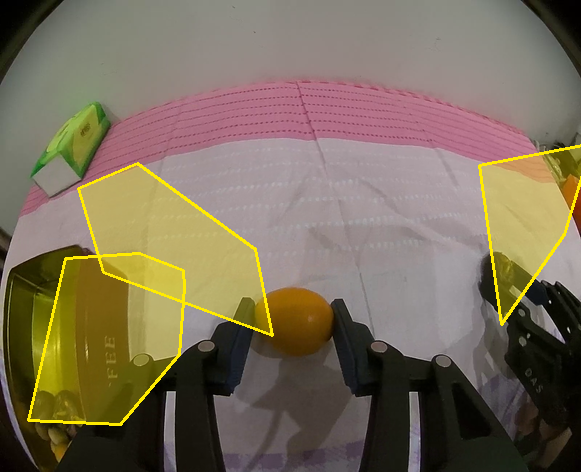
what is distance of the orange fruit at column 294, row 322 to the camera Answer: 95mm
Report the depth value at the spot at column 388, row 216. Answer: 158mm
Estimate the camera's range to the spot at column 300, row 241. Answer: 149mm
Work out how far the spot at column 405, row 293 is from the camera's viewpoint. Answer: 133mm
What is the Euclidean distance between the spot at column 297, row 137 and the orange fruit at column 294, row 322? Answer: 171mm
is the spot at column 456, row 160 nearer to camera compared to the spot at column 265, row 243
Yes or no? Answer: No
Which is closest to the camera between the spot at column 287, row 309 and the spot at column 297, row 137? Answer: The spot at column 287, row 309
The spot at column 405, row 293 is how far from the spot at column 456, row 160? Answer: 191mm
